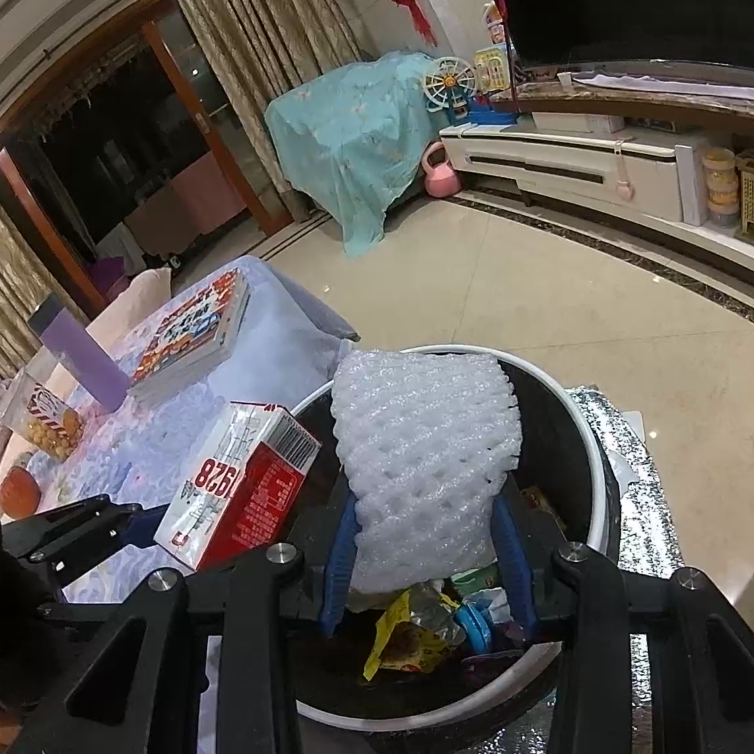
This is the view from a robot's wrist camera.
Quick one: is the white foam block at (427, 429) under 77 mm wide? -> yes
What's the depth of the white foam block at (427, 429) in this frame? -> about 0.120 m
